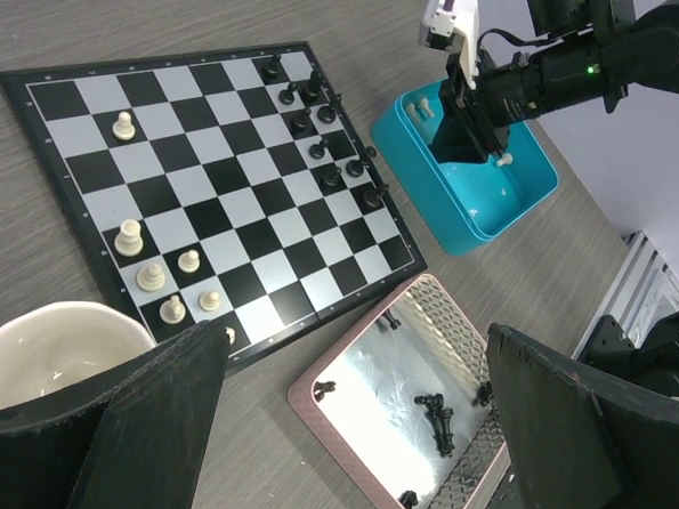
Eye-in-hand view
> Measuring in pixels up from the bottom edge of the photo, is the off-white pawn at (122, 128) at a lesser height than the white cup?
no
> To drag the off-white pawn toward the middle of the image, which side of it do you hold, right or left?
right
> Would someone who claims the white cup lies right of the image centre be mistaken?
yes
> If the gripper and the white cup were listed in the camera's left-to-right order, would the white cup come first?
yes
> If a vertical line through the gripper splits the frame and I delete the piece holding the off-white chessman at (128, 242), is it the right or left piece that gets deleted?
left
